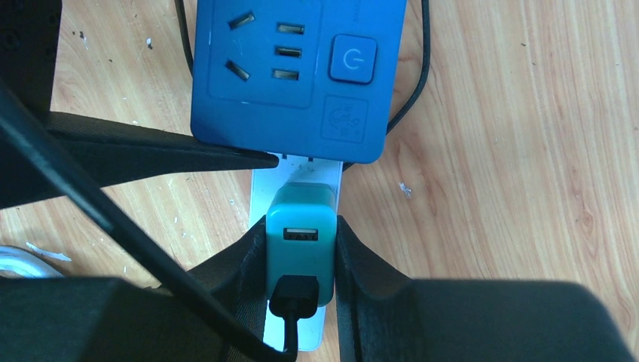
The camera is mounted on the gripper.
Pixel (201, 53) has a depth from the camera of 0.095 m.
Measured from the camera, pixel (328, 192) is 0.135 m away.
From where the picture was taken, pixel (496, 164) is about 0.177 m away.
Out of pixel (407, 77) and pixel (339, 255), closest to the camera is pixel (339, 255).
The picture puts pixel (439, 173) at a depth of 0.181 m.
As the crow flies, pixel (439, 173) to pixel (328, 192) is 0.080 m.
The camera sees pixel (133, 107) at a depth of 0.194 m.
